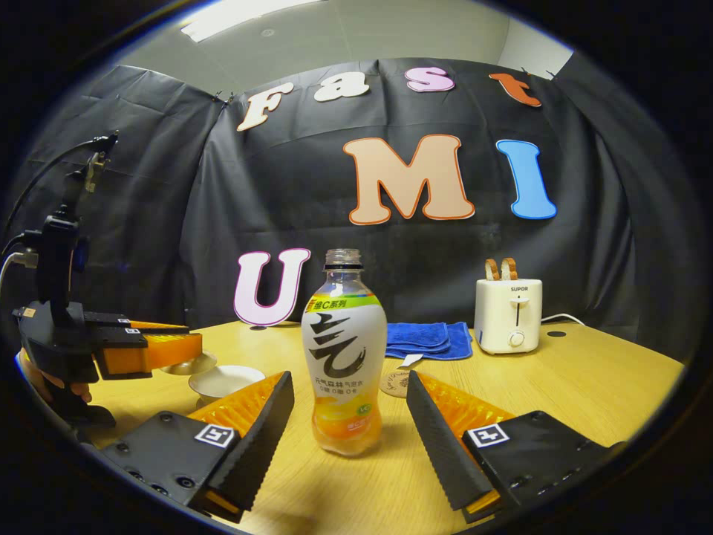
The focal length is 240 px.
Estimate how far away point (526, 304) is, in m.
0.36
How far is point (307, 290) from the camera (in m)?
0.86
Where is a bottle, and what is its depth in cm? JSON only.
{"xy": [344, 352], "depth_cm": 15.1}
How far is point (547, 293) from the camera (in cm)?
59.2
